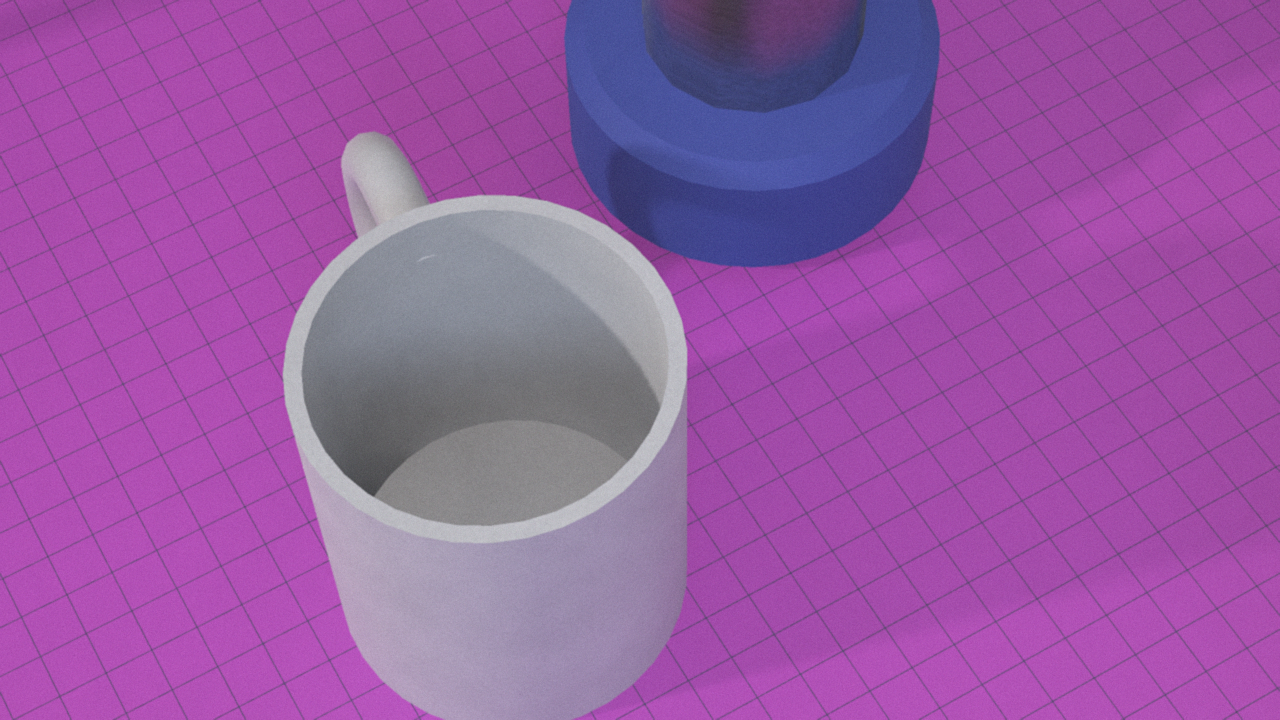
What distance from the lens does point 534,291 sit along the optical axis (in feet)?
1.438

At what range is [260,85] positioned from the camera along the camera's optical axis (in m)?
0.527

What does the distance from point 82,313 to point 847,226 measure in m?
0.155

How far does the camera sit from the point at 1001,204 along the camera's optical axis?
1.669 feet

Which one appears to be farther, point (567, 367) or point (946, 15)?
point (946, 15)

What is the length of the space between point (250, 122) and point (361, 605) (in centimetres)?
13.6

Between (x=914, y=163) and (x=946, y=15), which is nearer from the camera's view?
(x=914, y=163)

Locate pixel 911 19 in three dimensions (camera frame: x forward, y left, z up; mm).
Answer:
(489, -54, 67)

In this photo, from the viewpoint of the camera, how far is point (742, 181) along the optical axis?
0.474m

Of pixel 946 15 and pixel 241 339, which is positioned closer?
pixel 241 339

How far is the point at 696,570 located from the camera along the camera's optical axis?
46.7cm

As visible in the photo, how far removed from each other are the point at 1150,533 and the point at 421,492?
139 millimetres

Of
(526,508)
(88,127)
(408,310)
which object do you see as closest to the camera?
(408,310)

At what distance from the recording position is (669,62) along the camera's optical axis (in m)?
0.477

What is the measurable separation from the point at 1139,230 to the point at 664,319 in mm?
141

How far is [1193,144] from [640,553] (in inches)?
6.77

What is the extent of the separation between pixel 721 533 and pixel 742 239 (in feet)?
0.196

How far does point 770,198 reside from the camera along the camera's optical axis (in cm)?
47.6

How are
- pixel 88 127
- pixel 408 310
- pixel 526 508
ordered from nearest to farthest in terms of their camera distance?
pixel 408 310
pixel 526 508
pixel 88 127

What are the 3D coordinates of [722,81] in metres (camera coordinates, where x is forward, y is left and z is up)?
(0.472, -0.016, 0.053)

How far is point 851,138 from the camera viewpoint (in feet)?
1.559

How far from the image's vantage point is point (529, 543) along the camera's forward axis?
15.26 inches

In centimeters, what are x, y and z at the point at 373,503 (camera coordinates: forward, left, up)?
(38.9, 4.2, -2.3)
